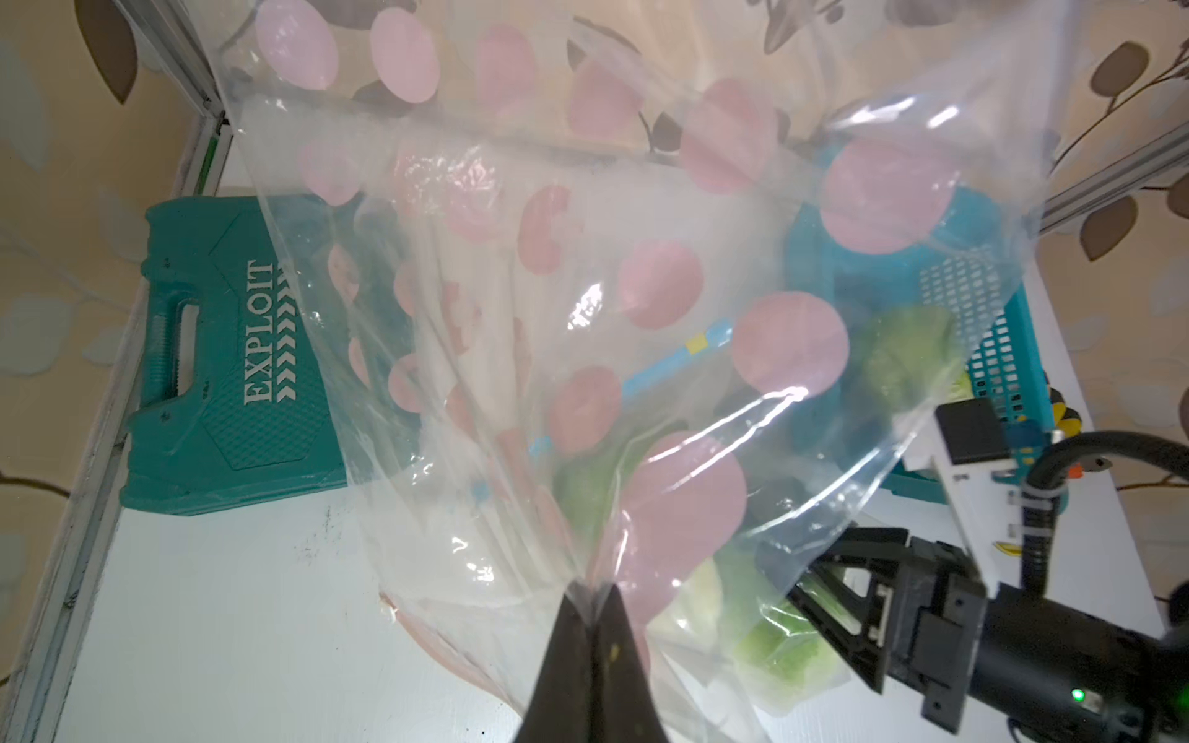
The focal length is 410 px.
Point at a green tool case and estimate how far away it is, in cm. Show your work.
Location: (224, 360)
Edge pixels: (176, 199), (236, 506)
Apparent size = sqrt((236 - 176)^2 + (506 - 199)^2) = 313 px
Physical size ≈ 26.9 cm
Depth = focal length * physical size / apparent size = 410 * 26.9 / 313 = 35.2 cm
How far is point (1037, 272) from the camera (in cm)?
64.6
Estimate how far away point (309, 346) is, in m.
0.34
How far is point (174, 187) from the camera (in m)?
0.39
